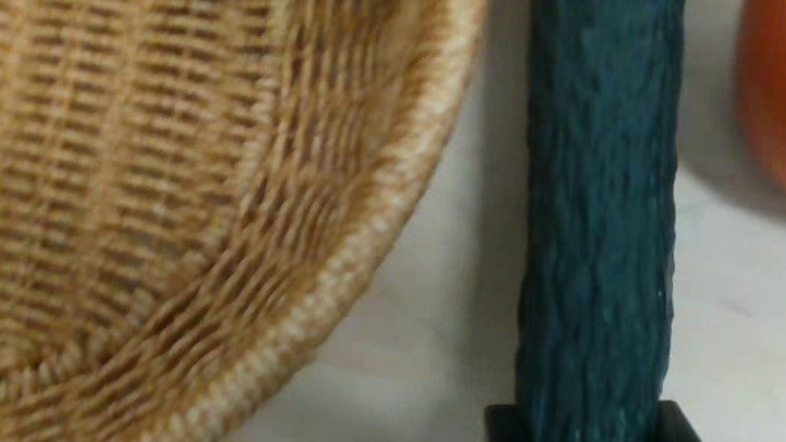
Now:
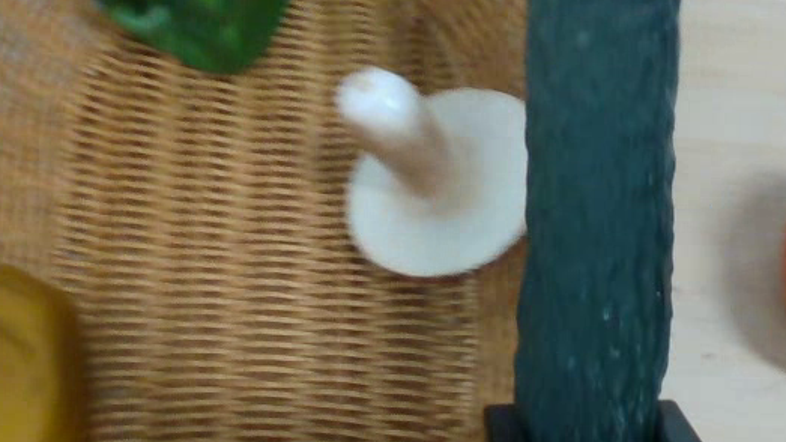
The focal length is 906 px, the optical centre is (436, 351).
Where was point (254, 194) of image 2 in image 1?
out of view
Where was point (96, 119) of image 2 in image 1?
out of view
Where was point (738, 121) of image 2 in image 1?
out of view
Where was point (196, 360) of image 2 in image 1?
out of view
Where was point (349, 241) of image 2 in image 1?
out of view
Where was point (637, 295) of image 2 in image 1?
moved
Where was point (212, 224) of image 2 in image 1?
out of view
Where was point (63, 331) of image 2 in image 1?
out of view
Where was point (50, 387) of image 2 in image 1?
out of view
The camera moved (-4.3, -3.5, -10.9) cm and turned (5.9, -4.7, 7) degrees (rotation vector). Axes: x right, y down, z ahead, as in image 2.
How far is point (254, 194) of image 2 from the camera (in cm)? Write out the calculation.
Match in image 1: out of view, so can't triangulate
Depth by eye ≈ 36.8 cm
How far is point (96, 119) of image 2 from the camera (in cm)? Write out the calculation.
Match in image 1: out of view, so can't triangulate
Depth by eye ≈ 37.8 cm
